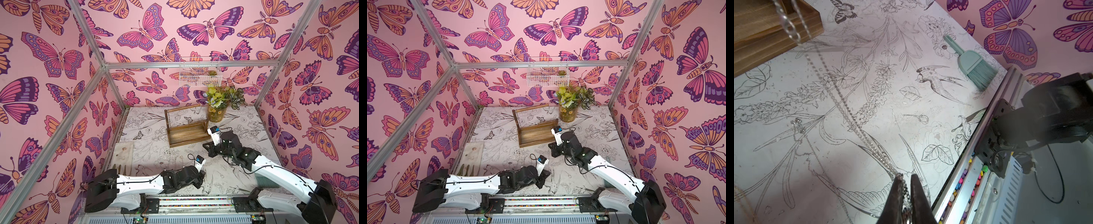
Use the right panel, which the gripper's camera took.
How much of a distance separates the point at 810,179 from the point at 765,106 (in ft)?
0.391

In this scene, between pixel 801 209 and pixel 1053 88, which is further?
pixel 1053 88

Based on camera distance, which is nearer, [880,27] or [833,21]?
[833,21]

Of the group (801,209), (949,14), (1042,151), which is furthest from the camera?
(949,14)

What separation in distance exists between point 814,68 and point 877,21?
0.203 m

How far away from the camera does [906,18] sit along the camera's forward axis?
0.379m

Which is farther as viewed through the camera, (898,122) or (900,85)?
(900,85)

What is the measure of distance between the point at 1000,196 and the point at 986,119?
0.149 meters

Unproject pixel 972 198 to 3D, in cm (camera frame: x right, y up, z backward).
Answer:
(11.8, -14.9, -22.6)

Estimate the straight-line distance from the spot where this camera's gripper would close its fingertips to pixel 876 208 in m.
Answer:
0.118

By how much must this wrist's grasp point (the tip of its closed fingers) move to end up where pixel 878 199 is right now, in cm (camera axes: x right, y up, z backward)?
(-4.1, -6.9, -8.3)

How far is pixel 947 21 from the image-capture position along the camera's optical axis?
45.3cm

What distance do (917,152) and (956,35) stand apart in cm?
40.6

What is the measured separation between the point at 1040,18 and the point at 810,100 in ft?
2.034

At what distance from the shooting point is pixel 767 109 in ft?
0.584

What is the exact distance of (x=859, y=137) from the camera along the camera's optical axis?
20.3 centimetres

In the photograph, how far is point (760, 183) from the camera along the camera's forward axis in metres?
0.147

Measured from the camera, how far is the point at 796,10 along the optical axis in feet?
0.809

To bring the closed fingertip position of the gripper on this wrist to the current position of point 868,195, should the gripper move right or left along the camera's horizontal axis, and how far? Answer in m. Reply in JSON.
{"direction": "left", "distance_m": 0.056}

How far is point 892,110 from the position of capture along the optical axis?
0.793 feet

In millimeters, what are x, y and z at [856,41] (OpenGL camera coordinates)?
(-113, 143, -281)

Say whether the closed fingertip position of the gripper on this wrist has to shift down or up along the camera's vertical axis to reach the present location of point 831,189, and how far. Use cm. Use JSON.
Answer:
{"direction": "down", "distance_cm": 4.9}

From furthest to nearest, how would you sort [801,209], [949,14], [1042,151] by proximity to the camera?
[949,14] > [1042,151] > [801,209]

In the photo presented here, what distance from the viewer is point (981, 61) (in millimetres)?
398

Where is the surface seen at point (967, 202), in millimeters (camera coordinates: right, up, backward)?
(106, -153, -220)

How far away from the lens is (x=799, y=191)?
15.5 centimetres

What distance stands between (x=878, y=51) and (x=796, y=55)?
15.1 centimetres
